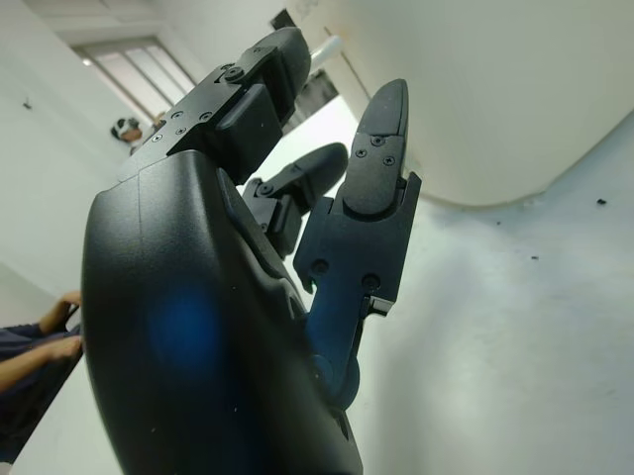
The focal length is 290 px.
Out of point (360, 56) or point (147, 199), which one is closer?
point (147, 199)

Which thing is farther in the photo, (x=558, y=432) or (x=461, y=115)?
(x=461, y=115)

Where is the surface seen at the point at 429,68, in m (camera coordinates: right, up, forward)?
(0.054, 0.072, 0.132)

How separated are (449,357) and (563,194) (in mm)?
111

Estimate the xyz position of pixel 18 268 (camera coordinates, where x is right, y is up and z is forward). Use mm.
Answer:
(-1605, -215, 1591)

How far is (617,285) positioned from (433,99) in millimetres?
112

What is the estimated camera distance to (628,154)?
152 mm

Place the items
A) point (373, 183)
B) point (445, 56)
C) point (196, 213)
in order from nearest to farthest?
point (196, 213), point (373, 183), point (445, 56)

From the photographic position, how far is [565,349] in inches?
4.60

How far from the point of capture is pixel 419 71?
0.134 meters

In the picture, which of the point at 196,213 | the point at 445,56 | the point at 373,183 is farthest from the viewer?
the point at 445,56

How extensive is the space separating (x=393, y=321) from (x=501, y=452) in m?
0.076

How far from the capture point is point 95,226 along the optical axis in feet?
0.214

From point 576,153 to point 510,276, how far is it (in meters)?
0.080

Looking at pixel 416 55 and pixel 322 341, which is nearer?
pixel 322 341

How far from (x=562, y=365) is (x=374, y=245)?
0.103 m

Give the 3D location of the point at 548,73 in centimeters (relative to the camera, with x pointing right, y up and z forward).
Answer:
(11.2, 7.3, 13.5)

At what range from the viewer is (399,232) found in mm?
79

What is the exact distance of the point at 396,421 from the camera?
0.139 m

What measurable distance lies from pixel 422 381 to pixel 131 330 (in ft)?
0.451

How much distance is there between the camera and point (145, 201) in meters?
0.066

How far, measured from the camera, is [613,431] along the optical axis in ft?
0.304

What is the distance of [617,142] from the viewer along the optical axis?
16.1 centimetres
